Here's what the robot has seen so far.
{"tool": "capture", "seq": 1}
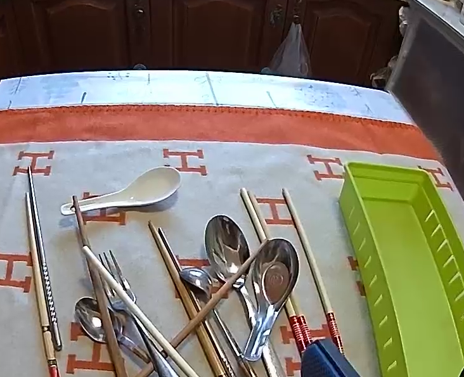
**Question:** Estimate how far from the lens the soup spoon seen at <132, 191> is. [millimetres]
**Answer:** Close to 388 mm.

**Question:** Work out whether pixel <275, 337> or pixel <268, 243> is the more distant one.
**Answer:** Pixel <268, 243> is more distant.

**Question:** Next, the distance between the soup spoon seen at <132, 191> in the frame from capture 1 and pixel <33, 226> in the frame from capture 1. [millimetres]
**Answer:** I'd say 106 mm.

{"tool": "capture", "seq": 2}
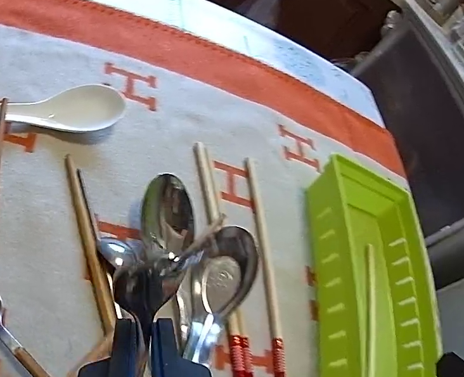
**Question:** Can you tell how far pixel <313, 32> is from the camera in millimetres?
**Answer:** Pixel <313, 32> sits about 1048 mm away.

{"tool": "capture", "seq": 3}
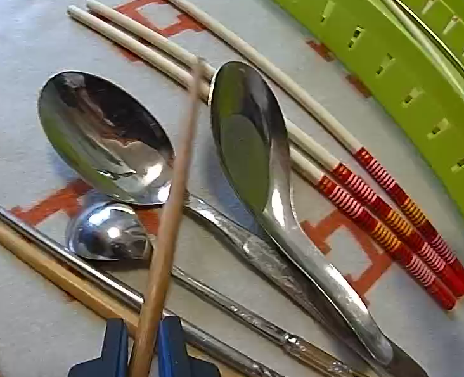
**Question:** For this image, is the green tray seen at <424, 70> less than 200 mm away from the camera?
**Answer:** Yes.

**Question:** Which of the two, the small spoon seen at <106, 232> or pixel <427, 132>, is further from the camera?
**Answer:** Farther: pixel <427, 132>

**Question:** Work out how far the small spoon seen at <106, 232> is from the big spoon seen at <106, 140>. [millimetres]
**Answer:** 34 mm

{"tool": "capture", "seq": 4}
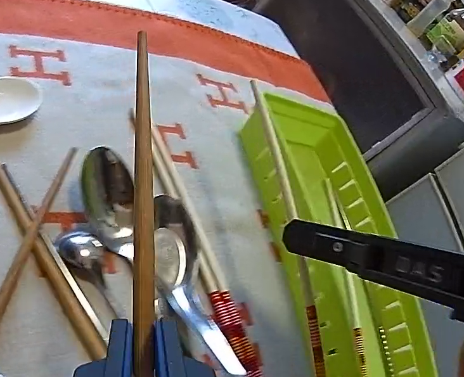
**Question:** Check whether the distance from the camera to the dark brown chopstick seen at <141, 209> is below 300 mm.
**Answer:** Yes.

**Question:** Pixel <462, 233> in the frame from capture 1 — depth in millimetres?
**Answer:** It's roughly 439 mm from the lens.

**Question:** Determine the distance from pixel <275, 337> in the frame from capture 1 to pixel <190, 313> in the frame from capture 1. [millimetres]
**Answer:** My estimate is 76 mm.

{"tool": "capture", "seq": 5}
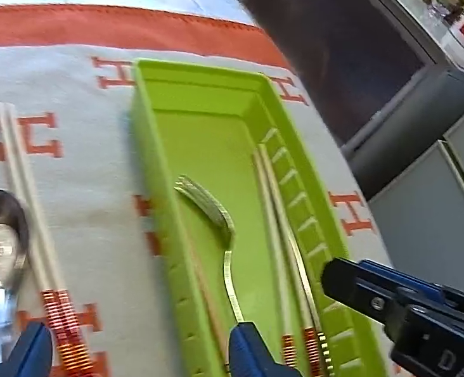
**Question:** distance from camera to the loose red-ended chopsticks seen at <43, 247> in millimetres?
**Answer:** The depth is 209 mm.

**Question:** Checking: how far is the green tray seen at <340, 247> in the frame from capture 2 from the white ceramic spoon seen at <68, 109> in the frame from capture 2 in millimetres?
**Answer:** About 226 mm, straight-line.

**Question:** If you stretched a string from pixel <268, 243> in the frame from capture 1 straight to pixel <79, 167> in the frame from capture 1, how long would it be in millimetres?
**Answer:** ~227 mm

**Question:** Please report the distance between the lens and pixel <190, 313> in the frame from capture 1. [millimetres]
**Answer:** Estimated at 310 mm.

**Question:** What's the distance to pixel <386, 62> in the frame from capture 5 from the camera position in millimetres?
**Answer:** 665 mm or so.

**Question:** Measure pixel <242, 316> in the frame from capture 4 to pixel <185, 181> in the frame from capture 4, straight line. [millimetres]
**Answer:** Looks like 105 mm.

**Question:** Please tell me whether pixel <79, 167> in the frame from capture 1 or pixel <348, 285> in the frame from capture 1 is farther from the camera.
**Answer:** Pixel <79, 167> in the frame from capture 1 is the more distant one.

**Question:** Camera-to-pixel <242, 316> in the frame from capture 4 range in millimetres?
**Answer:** The depth is 252 mm.

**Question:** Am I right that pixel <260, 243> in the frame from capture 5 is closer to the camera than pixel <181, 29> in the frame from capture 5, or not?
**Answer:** Yes.

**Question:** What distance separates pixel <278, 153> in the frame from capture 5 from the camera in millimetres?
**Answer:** Its depth is about 312 mm.

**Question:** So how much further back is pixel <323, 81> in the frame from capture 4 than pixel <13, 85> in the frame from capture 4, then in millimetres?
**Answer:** By about 675 mm.

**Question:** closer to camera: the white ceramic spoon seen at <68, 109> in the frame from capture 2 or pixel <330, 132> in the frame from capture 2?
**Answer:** The white ceramic spoon seen at <68, 109> in the frame from capture 2 sits closer.

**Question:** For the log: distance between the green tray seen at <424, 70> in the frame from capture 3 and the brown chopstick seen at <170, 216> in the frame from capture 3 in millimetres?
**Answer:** Looks like 137 mm.

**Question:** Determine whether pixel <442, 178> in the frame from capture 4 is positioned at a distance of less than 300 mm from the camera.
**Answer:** No.

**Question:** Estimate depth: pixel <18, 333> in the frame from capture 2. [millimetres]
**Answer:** I'd estimate 174 mm.

